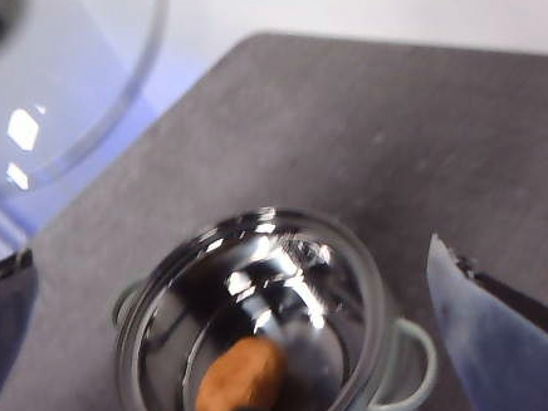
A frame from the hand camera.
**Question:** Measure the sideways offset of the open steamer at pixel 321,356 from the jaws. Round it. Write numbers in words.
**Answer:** Eight centimetres to the right

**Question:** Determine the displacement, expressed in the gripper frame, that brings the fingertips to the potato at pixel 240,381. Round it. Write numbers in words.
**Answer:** Zero centimetres to the right / twenty-seven centimetres down / twenty-five centimetres forward

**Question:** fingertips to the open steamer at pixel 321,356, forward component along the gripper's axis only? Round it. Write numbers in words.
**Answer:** Thirty-one centimetres

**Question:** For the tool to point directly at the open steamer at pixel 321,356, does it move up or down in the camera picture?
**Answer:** Down

